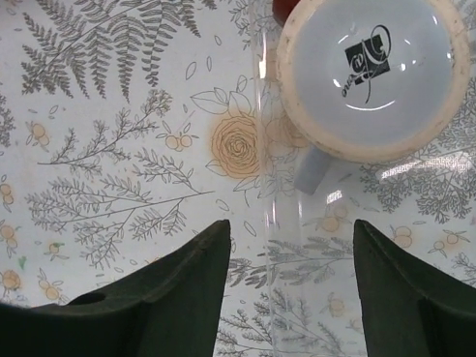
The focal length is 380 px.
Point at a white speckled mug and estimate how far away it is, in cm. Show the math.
Pixel: (374, 55)
Edges: (281, 88), (469, 58)
Size in the image = √((469 - 281)² + (88 - 58)²) = 190 px
Physical size ≈ 6.3 cm
Distance from the camera = focal length × physical size / size in the image = 380 × 6.3 / 190 = 12.6 cm
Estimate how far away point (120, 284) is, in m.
0.09
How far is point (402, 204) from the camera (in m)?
0.24
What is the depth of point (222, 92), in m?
0.24
